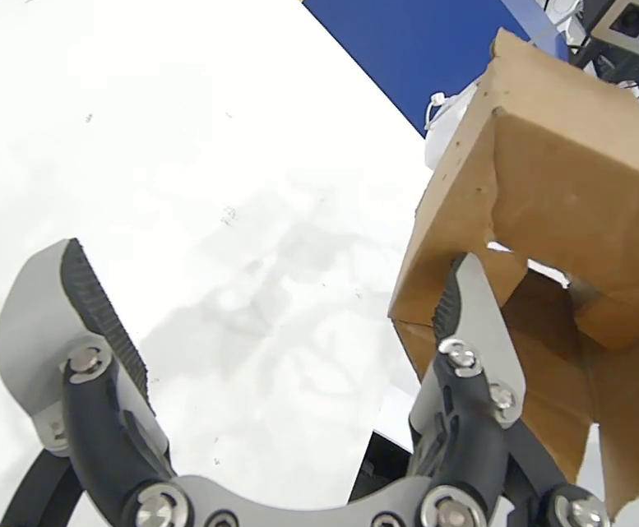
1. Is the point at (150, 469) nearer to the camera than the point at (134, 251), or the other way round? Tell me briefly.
That would be the point at (150, 469).
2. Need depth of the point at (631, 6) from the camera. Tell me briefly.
Approximately 19.2 cm.
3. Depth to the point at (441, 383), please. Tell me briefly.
Maybe 9.1 cm.
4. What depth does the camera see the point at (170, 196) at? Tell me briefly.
39.7 cm or so.
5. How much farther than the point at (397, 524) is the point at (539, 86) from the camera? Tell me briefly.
Just about 7.1 cm.
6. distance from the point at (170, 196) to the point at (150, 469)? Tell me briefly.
I'd say 36.7 cm.
